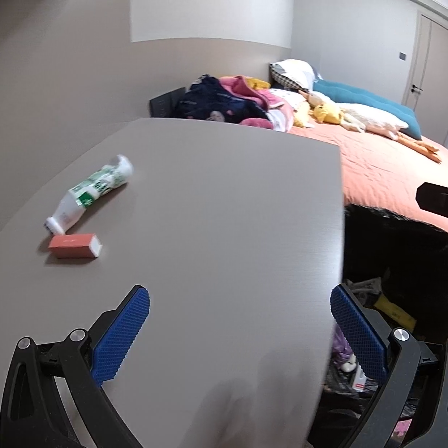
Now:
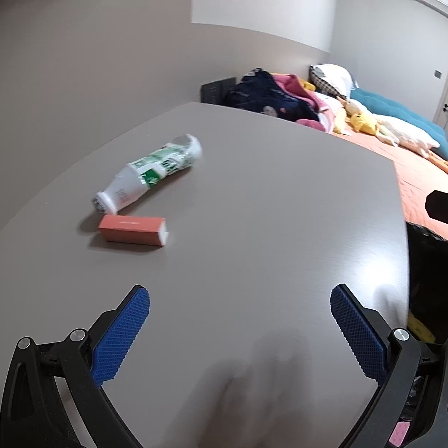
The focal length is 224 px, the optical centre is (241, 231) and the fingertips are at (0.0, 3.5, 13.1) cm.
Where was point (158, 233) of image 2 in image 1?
[89, 247]
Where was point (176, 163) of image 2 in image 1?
[107, 183]
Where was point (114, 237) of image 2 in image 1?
[62, 254]
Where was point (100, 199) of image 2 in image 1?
[49, 223]
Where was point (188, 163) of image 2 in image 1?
[120, 181]
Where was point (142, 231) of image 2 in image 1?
[78, 246]
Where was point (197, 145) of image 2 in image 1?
[126, 163]
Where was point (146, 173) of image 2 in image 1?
[82, 196]
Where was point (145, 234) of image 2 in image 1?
[81, 249]
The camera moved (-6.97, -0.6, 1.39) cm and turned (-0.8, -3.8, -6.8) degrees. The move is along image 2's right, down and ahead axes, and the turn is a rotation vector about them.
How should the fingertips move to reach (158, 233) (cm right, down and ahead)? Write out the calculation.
In image 1: (89, 247)
Lens distortion: too large to triangulate
Depth ≈ 18.4 cm
Right of the camera ≈ -7.2 cm
Down from the camera ≈ 0.2 cm
From the fingertips = (right, down, depth) - fingertips = (-7.2, 0.2, 18.4) - (0.0, 3.5, 13.1) = (-7.2, -3.3, 5.3) cm
Would the fingertips close on that exact spot? no
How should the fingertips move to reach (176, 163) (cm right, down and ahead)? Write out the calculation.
In image 1: (107, 183)
Lens distortion: too large to triangulate
Depth ≈ 22.9 cm
Right of the camera ≈ -7.1 cm
Down from the camera ≈ -7.4 cm
From the fingertips = (right, down, depth) - fingertips = (-7.1, -7.4, 22.9) - (0.0, 3.5, 13.1) = (-7.1, -10.9, 9.8) cm
Would the fingertips close on that exact spot? no
